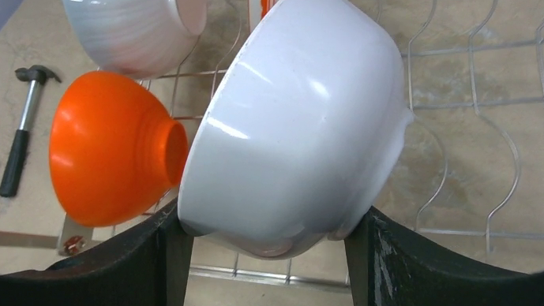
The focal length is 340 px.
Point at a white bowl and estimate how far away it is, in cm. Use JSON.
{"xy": [298, 144], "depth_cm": 9.3}
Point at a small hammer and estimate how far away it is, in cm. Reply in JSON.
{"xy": [35, 75], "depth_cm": 41.9}
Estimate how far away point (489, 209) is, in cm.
24.0
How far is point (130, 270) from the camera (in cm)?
7.7
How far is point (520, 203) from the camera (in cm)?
23.4
